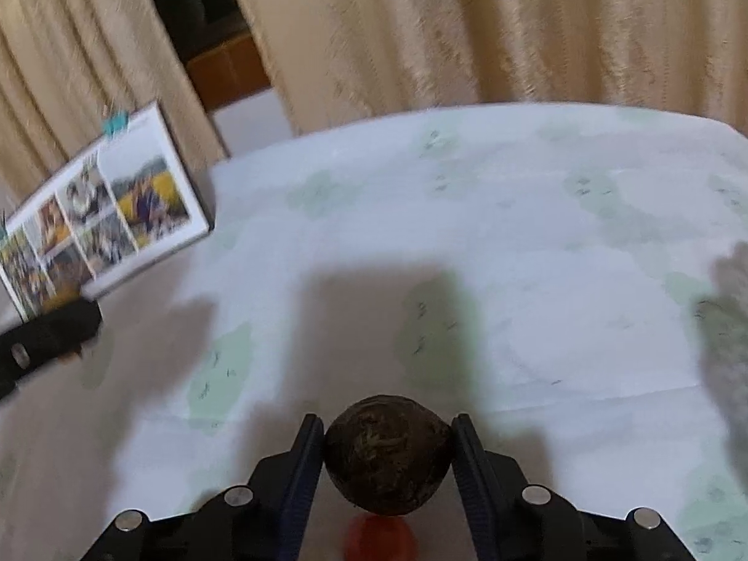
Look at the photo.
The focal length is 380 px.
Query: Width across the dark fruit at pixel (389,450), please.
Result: 3.8cm.
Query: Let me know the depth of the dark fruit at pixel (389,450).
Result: 10.5cm.
